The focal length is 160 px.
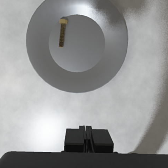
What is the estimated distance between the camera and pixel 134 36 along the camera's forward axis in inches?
17.65

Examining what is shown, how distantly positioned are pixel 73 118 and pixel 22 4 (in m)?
0.340

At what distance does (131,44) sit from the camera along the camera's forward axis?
451mm

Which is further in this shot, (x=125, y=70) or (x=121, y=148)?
(x=121, y=148)

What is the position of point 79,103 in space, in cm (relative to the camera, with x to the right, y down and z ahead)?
(-1.2, 5.6, 46.6)

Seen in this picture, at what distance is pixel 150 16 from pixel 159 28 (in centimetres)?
4.1

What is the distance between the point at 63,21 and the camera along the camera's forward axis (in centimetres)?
41.3

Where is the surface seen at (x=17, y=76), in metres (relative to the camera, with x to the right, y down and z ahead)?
(-0.184, -0.022, 0.449)

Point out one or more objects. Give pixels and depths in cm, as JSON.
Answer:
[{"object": "plate", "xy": [82, 43], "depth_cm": 44.1}, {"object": "bolt", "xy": [62, 31], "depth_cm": 42.0}]

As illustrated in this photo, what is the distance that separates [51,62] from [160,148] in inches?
15.77

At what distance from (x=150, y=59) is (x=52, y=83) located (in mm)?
275

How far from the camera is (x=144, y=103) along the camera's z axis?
47.4cm

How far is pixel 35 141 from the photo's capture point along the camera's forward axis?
0.476 meters

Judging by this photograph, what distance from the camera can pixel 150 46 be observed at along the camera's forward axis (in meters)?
0.454

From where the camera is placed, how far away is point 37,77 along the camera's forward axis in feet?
1.481

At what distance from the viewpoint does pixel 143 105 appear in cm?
47.5
